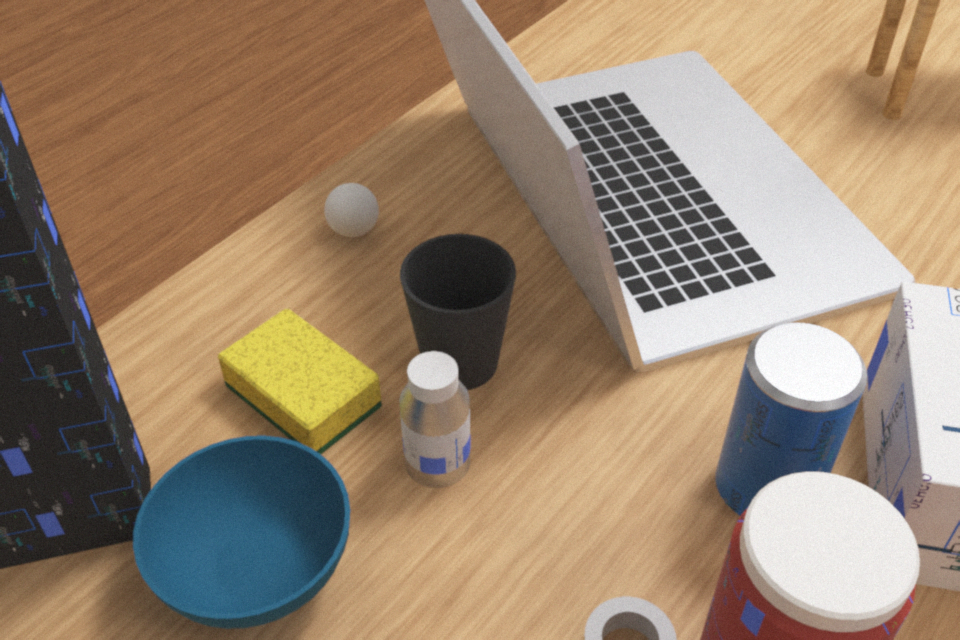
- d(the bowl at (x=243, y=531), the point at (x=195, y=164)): 193.3 centimeters.
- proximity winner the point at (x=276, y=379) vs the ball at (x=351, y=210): The point at (x=276, y=379).
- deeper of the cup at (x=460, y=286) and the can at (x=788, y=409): The cup.
